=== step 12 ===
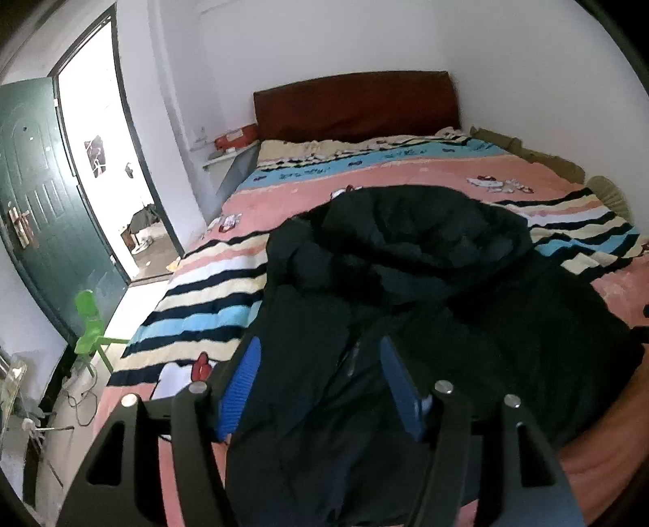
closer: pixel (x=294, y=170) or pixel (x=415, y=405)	Pixel (x=415, y=405).
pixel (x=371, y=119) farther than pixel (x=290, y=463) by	1.28 m.
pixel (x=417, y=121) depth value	1.43 m.
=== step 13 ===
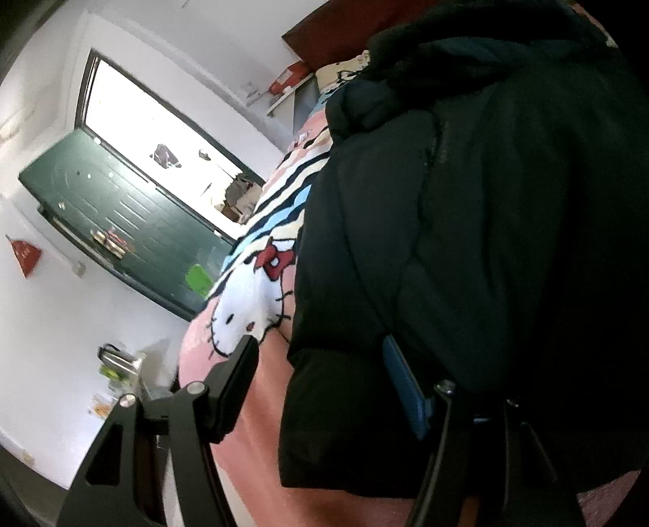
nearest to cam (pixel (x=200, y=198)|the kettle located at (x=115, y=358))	The kettle located at (x=115, y=358).
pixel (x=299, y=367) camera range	0.13 m.
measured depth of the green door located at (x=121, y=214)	1.30 m.
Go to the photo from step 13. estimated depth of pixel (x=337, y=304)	0.14 m.
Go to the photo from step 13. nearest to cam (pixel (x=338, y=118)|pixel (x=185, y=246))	Pixel (x=338, y=118).
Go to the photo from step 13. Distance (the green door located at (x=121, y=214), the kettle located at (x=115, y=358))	0.97 m.
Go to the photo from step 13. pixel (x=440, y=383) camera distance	0.07 m.
